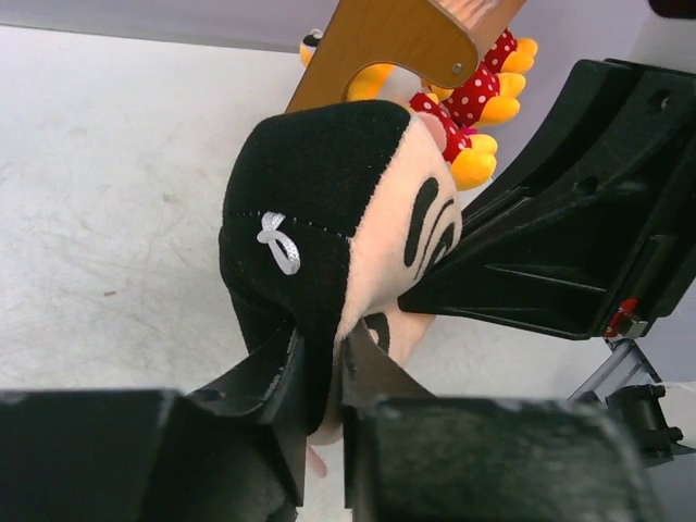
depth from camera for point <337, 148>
12.6 centimeters

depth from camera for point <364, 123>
13.1 centimeters

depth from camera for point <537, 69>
80.5 centimeters

